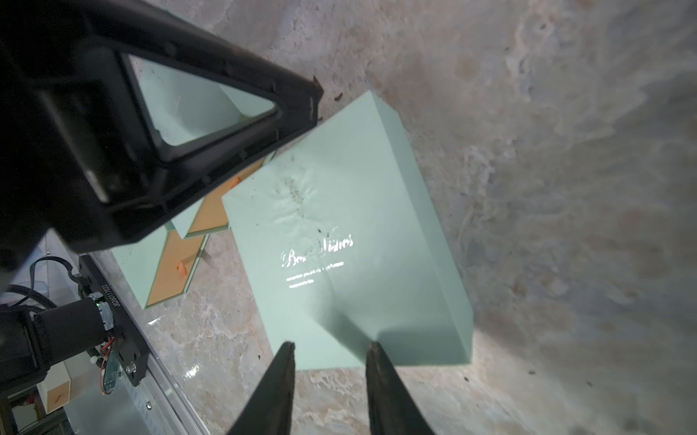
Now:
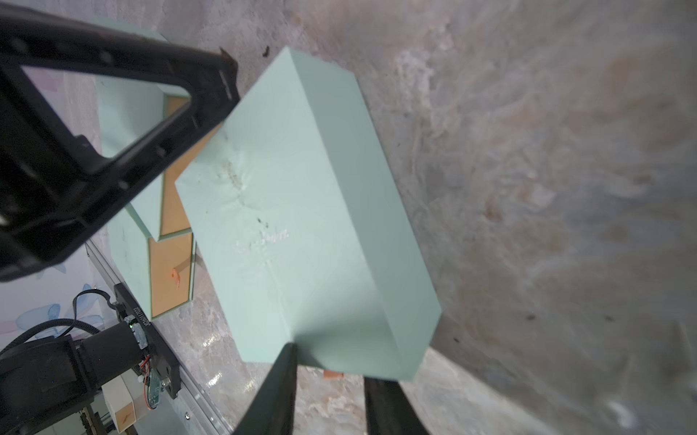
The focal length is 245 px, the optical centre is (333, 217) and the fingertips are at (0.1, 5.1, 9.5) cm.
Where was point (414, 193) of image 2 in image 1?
[455, 256]
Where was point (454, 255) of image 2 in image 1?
[479, 313]
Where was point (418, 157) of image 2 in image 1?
[465, 230]
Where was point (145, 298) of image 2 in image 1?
[144, 286]
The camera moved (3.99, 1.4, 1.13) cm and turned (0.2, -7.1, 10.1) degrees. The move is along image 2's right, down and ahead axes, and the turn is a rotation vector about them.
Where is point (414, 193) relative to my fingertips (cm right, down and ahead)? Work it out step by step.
Match in image 1: (455, 256)
Lens distortion: small
Without the rotation = (455, 256) rotated by (-0.2, 7.1, -10.1) degrees = (501, 233)
Disparity in x = 501 − 414 = 87 px
Pixels from centre = 501 − 333 = 168 px
Depth = (focal length × move right − pixels from centre × move ahead) ÷ disparity = (245 × 3.99 − 168 × 1.13) ÷ 87 = (977.55 − 189.84) ÷ 87 = 787.71 ÷ 87 = 9.1 cm
Right of the camera = (x − centre x) × depth ÷ focal length = (414 − 333) × 9.1 ÷ 245 = 3.0 cm
Down from the camera = (y − centre y) × depth ÷ focal length = (193 − 217) × 9.1 ÷ 245 = -0.9 cm
Offset = (right, down, depth) − fingertips = (3.0, -0.9, 9.1) − (0.1, 5.1, 9.5) = (2.9, -6.0, -0.4) cm
Between the fingers? no
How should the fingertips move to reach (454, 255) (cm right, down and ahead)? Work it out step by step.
Match in image 1: (479, 313)
Lens distortion: small
Without the rotation = (479, 313) rotated by (-0.2, 7.1, -10.1) degrees = (541, 290)
Disparity in x = 541 − 454 = 87 px
Pixels from centre = 541 − 333 = 208 px
Depth = (focal length × move right − pixels from centre × move ahead) ÷ disparity = (245 × 3.99 − 208 × 1.13) ÷ 87 = (977.55 − 235.04) ÷ 87 = 742.51 ÷ 87 = 8.5 cm
Right of the camera = (x − centre x) × depth ÷ focal length = (454 − 333) × 8.5 ÷ 245 = 4.2 cm
Down from the camera = (y − centre y) × depth ÷ focal length = (255 − 217) × 8.5 ÷ 245 = 1.3 cm
Offset = (right, down, depth) − fingertips = (4.2, 1.3, 8.5) − (0.1, 5.1, 9.5) = (4.1, -3.8, -1.0) cm
Between the fingers? no
